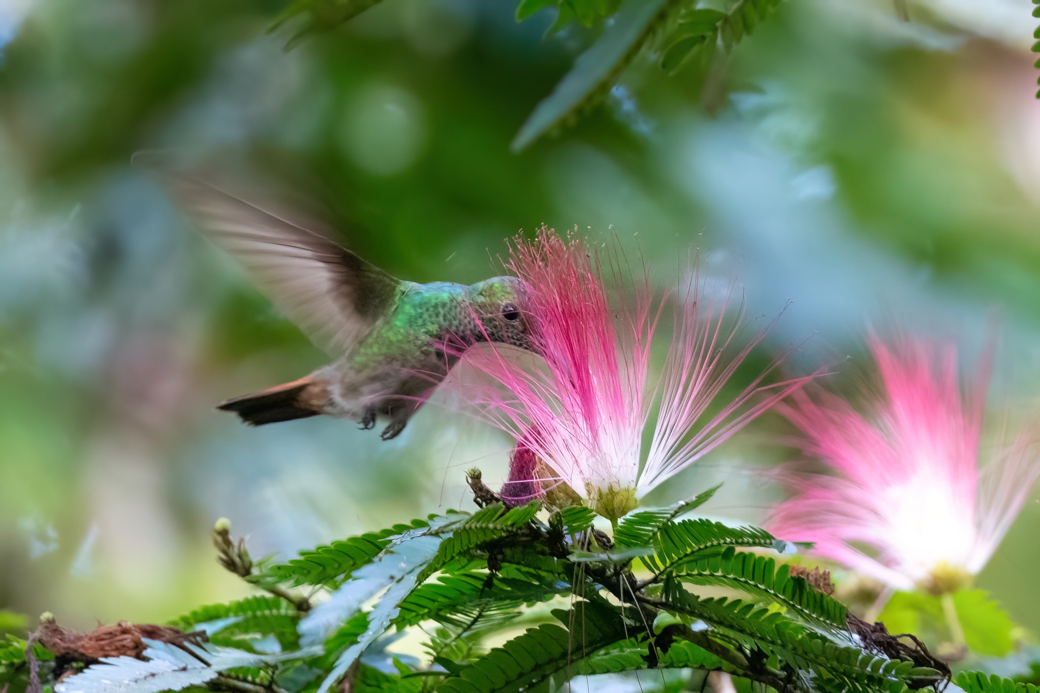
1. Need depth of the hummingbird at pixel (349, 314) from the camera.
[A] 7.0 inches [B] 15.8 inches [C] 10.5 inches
C
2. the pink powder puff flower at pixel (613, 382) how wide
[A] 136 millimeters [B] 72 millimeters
B
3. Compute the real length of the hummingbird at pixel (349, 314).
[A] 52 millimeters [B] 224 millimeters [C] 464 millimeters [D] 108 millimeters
D
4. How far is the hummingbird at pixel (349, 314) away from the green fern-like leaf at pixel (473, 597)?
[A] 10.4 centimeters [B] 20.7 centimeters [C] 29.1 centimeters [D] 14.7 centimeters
A
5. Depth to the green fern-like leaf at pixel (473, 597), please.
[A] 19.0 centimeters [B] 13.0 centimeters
A
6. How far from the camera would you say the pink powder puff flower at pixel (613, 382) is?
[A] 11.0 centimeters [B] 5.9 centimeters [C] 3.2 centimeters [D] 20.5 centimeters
D
